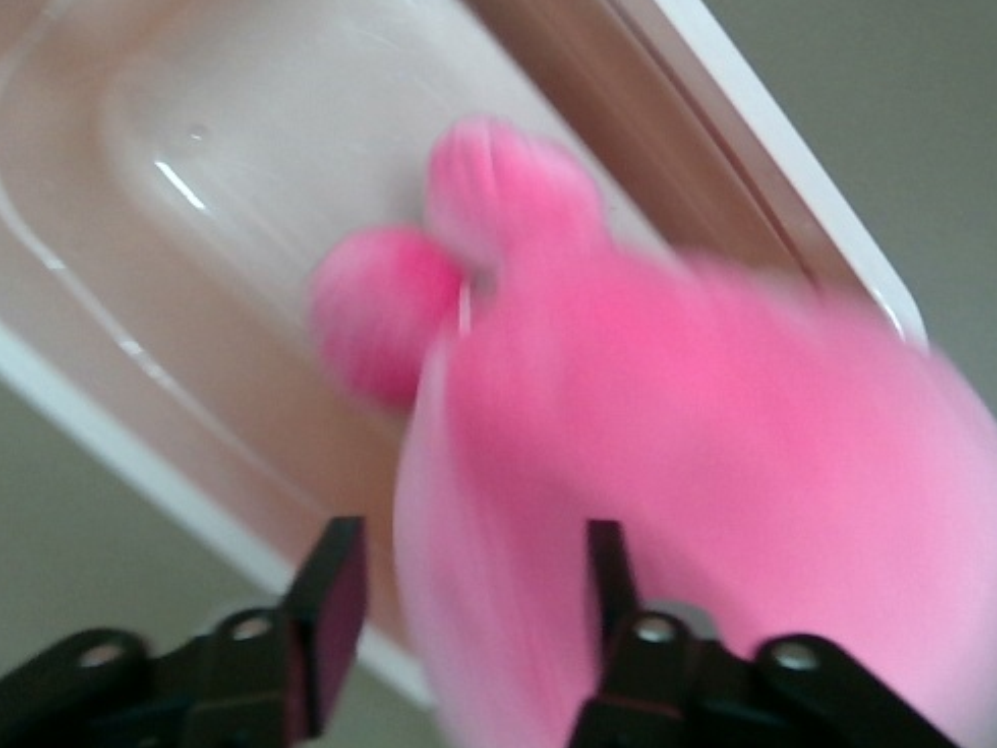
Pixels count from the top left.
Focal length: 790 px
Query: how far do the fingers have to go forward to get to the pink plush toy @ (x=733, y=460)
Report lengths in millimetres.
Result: 25 mm
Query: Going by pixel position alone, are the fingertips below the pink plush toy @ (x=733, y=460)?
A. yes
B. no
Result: A. yes
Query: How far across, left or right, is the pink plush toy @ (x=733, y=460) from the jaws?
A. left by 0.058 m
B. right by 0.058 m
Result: B. right by 0.058 m
